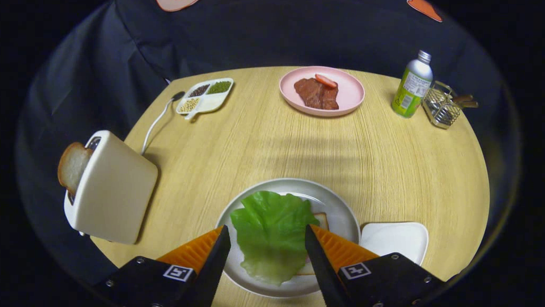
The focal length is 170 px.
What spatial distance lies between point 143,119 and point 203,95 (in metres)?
0.27

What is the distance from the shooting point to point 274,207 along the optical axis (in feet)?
0.77

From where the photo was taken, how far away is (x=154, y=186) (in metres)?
0.31

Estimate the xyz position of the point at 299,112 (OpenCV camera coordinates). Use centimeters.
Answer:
(6.0, -10.3, 36.8)

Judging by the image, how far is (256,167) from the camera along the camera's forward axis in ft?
0.99

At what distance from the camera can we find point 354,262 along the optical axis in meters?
0.07

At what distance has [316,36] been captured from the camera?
0.42 meters

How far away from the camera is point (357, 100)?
1.151 ft

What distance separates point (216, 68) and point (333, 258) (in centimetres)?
89.5

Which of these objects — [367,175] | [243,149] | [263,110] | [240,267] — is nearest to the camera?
[240,267]

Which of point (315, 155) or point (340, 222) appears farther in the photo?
point (315, 155)

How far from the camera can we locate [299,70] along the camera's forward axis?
0.43 meters

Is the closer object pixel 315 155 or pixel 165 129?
pixel 315 155

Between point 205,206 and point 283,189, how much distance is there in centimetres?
14.0

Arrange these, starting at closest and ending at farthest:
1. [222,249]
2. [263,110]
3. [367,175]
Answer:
[222,249] → [367,175] → [263,110]

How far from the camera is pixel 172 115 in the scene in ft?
1.48

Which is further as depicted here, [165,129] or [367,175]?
[165,129]

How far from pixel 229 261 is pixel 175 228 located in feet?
0.43

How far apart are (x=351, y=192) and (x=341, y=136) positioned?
0.13 m

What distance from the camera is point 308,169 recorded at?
0.28 m

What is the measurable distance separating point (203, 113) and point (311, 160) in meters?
0.31

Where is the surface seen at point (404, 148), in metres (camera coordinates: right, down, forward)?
(0.265, -0.015, 0.273)

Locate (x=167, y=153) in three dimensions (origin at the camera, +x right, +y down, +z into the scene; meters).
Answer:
(-0.252, -0.002, 0.362)
